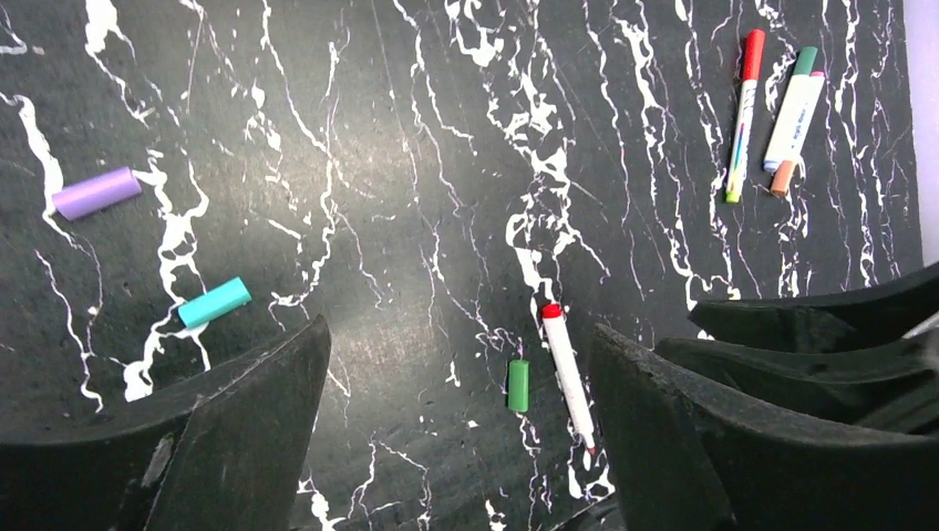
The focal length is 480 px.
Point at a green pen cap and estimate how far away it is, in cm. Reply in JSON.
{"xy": [516, 365], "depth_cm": 30.0}
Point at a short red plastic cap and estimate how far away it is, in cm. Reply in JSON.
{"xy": [553, 310], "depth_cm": 30.8}
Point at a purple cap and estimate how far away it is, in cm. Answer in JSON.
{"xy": [92, 194], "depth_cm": 19.9}
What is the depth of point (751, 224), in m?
0.405
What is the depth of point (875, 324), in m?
0.221
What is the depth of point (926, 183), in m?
0.536
